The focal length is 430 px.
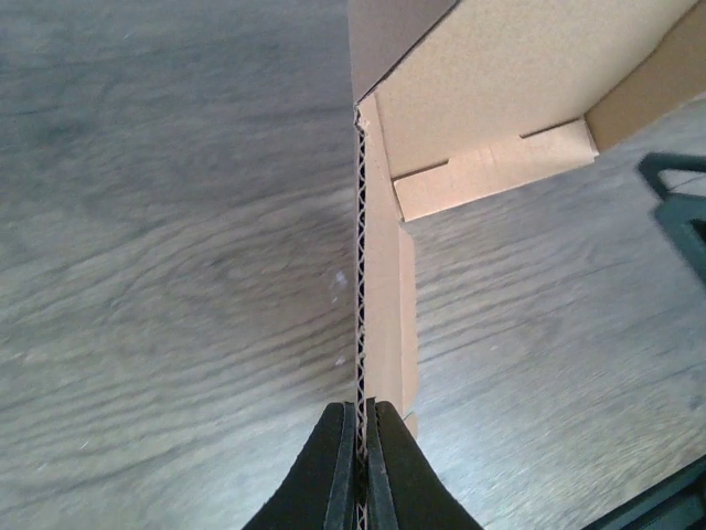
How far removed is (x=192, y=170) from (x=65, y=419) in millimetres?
190

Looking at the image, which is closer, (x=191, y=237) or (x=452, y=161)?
(x=452, y=161)

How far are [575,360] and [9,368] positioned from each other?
0.43 m

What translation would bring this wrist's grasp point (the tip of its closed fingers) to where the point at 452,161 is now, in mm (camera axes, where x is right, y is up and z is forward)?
(60, 102, 178)

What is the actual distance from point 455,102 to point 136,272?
0.24 meters

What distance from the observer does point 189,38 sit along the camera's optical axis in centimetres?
34.5

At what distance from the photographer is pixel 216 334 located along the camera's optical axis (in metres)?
0.31

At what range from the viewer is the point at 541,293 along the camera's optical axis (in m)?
0.39

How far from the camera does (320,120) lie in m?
0.36

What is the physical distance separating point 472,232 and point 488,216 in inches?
0.89

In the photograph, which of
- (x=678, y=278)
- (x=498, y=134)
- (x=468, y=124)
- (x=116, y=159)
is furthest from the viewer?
(x=678, y=278)

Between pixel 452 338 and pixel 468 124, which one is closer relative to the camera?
pixel 468 124

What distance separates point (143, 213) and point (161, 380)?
120 millimetres

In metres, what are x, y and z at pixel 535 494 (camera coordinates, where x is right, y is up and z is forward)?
(0.147, -0.185, 0.353)

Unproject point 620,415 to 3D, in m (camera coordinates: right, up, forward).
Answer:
(0.238, -0.133, 0.387)

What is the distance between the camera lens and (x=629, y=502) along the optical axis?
374 mm

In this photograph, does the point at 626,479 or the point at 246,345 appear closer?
the point at 246,345

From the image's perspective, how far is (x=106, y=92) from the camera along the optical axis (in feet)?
1.05

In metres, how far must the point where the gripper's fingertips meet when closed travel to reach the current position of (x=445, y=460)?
0.28

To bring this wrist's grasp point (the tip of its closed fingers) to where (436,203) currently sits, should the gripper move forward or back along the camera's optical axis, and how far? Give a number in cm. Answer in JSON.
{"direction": "forward", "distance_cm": 18.2}

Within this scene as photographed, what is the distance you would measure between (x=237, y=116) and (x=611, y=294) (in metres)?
0.37

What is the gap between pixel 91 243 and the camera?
0.30 m

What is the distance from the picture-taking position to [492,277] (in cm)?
37.8

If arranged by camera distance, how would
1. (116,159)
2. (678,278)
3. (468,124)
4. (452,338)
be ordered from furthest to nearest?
(678,278) → (452,338) → (116,159) → (468,124)

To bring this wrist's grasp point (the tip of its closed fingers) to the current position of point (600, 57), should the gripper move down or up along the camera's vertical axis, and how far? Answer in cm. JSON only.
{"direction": "up", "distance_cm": 12.7}

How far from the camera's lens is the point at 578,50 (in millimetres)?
174

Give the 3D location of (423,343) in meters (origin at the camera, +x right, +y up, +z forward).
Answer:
(0.053, -0.061, 0.350)
